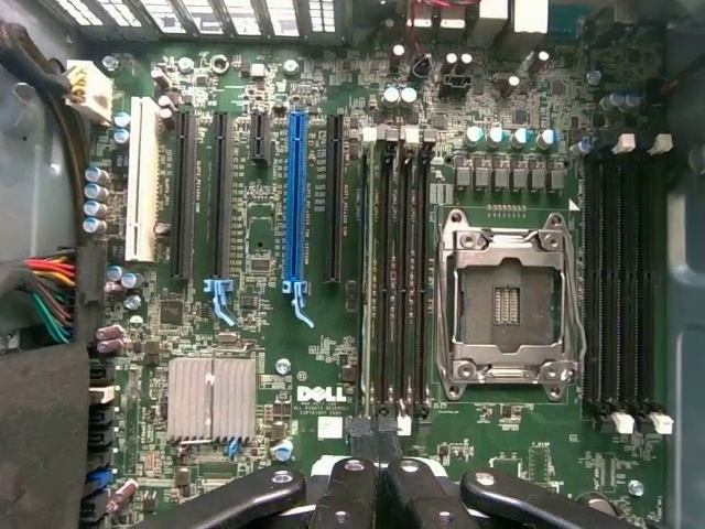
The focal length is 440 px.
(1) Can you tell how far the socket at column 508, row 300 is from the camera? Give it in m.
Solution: 0.239 metres
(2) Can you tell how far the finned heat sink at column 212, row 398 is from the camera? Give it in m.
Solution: 0.227 metres
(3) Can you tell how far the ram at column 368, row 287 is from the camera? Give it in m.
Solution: 0.225 metres
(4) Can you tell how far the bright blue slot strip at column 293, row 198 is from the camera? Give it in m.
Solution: 0.231 metres
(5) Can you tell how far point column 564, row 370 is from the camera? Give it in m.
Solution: 0.235 metres
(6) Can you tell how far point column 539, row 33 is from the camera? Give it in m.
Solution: 0.216 metres
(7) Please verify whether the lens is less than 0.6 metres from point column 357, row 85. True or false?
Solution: True
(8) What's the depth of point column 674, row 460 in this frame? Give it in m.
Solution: 0.234 metres
